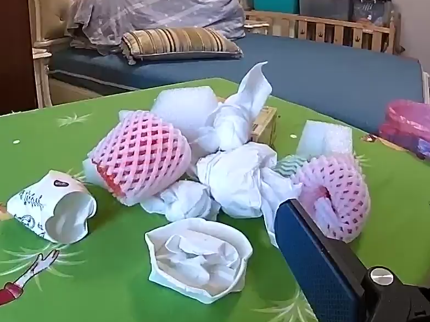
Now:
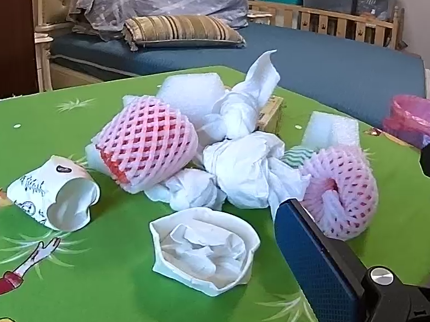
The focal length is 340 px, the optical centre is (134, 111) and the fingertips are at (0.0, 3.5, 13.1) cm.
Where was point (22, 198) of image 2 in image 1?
[22, 212]
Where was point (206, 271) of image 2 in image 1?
[200, 280]
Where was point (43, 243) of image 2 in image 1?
[42, 255]
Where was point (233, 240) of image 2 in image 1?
[226, 249]
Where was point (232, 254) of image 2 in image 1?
[225, 263]
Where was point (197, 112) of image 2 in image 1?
[191, 125]
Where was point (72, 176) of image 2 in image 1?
[69, 190]
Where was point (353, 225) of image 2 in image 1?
[346, 231]
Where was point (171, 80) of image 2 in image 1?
[165, 95]
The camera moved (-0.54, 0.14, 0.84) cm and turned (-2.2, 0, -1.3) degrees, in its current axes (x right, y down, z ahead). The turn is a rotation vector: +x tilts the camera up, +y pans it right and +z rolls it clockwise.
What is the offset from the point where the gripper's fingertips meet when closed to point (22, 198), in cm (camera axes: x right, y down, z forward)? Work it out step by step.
Match in image 1: (22, 212)
Lens distortion: too large to triangulate
Depth by eye ≈ 27.0 cm
Right of the camera ≈ -9.5 cm
Down from the camera ≈ 7.4 cm
Offset = (right, down, depth) - fingertips = (-9.5, 7.4, 27.0) - (0.0, 3.5, 13.1) = (-9.5, 3.9, 13.9) cm
Would closing now pinch that exact spot? no
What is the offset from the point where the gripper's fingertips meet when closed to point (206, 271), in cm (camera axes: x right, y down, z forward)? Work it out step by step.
Match in image 1: (200, 280)
Lens distortion: large, but it mostly cancels out here
Without the rotation = (200, 280) rotated by (2.2, 0, 1.3) degrees = (195, 265)
Shift in x = 195 - 206 = -11 px
Pixels from centre = 195 - 134 = 61 px
Depth = (focal length × move right - pixels from centre × move ahead) / shift = (340 × (-0.54) - 61 × 0.84) / (-11) = (-183.6 - 51.24) / (-11) = -234.84 / (-11) = 21.3 cm
Right of the camera ≈ 5.0 cm
Down from the camera ≈ 11.1 cm
Offset = (right, down, depth) - fingertips = (5.0, 11.1, 21.3) - (0.0, 3.5, 13.1) = (5.0, 7.6, 8.2) cm
Would closing now pinch that exact spot? no
